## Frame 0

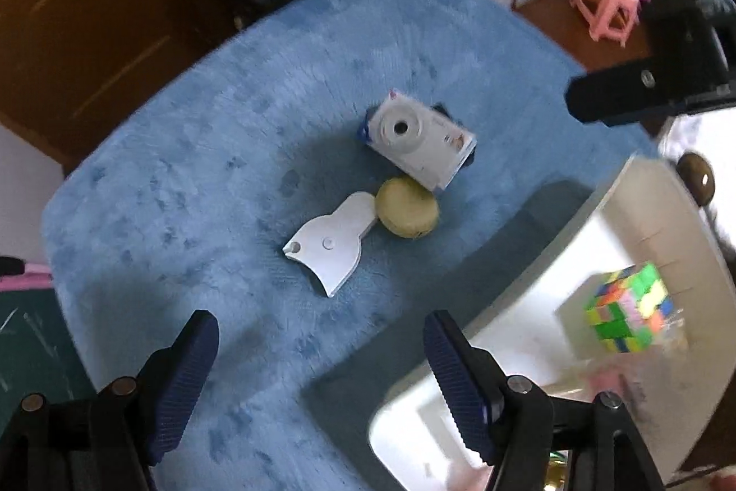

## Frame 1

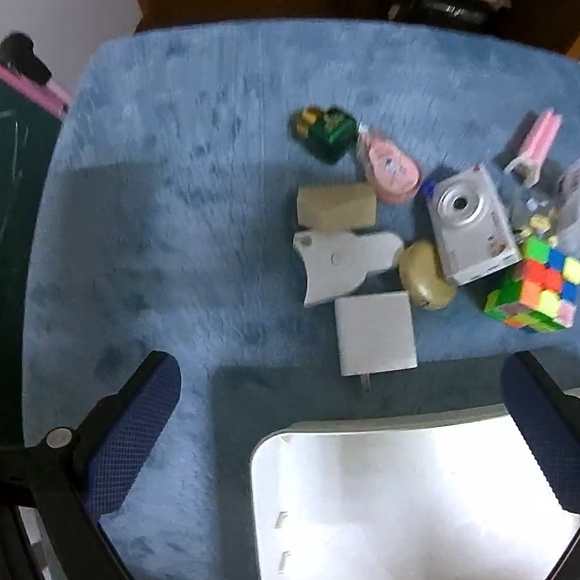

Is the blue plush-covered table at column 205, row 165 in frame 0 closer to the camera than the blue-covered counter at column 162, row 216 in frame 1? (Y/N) N
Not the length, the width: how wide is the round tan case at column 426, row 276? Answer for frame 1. 1.2 inches
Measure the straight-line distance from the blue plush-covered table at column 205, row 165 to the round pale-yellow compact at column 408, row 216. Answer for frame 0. 7.8 inches
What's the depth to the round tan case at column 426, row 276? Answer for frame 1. 10.2 inches
